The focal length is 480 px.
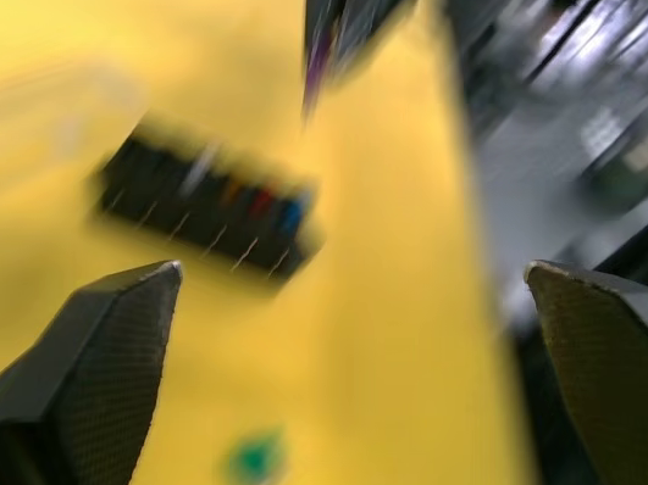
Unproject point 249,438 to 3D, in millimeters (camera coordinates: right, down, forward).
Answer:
(-26, 69, 170)

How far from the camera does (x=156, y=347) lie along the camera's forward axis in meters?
0.09

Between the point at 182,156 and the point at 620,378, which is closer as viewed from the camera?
the point at 620,378

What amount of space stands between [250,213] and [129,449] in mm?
142

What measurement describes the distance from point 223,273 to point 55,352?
147 mm

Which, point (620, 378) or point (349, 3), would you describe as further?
point (349, 3)

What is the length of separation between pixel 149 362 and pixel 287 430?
4.28 inches

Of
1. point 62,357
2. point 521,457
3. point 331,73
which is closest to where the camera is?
point 62,357

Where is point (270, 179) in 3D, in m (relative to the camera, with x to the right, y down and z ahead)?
(-0.025, -0.029, 0.220)

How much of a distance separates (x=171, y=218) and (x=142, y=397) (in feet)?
0.45

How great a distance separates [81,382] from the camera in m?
0.06

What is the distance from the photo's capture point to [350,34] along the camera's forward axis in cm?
13.2

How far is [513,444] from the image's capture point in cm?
20.7

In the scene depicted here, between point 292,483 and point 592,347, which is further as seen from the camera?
point 292,483

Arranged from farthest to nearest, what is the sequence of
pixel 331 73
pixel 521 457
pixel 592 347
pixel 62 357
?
pixel 521 457 > pixel 331 73 > pixel 592 347 > pixel 62 357

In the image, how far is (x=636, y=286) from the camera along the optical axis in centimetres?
7.8

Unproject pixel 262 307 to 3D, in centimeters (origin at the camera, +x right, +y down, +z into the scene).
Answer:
(-2.6, 2.7, 20.4)

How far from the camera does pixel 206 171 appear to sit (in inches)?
8.31

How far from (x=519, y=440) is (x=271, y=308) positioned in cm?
12.1

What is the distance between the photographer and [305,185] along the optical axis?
0.25 metres

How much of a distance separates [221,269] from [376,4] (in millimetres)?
124

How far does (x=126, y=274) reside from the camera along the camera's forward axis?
8.6 centimetres

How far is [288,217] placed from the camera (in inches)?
8.31
